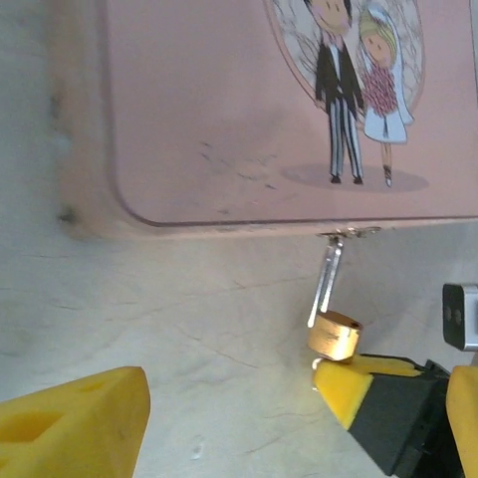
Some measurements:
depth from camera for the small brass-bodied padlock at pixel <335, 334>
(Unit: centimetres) I'd say 23 centimetres.
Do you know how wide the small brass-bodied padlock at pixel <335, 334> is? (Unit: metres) Best guess: 0.03 metres.
